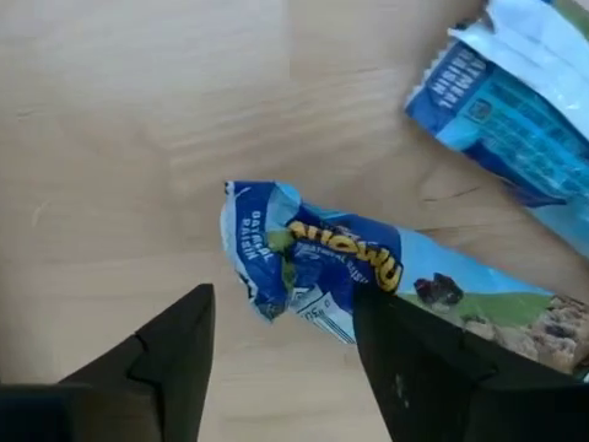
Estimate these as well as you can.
**Could you tell me the side and height adjustment to line the gripper up with the blue-wrapped granola bar at column 320, row 265?**
0.9 centimeters to the right, 1.2 centimeters up

